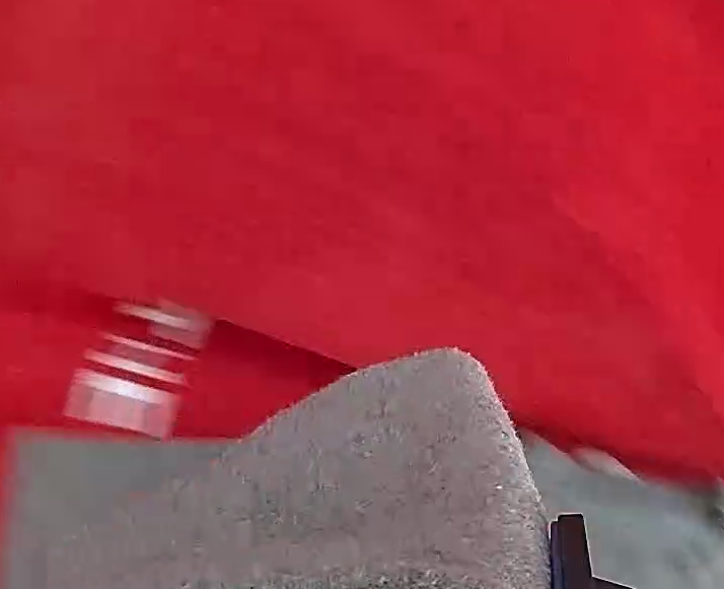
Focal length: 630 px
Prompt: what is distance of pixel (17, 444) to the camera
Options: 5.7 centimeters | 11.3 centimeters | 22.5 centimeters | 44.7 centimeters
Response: 22.5 centimeters

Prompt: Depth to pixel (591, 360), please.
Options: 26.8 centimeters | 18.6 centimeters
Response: 18.6 centimeters

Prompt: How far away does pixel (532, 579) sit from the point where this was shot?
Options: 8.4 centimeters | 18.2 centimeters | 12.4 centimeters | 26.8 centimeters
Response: 8.4 centimeters

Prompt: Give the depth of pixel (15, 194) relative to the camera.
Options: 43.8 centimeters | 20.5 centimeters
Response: 20.5 centimeters

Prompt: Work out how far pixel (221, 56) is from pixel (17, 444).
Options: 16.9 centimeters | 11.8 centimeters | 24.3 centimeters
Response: 16.9 centimeters

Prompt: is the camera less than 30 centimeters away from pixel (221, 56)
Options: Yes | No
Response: Yes

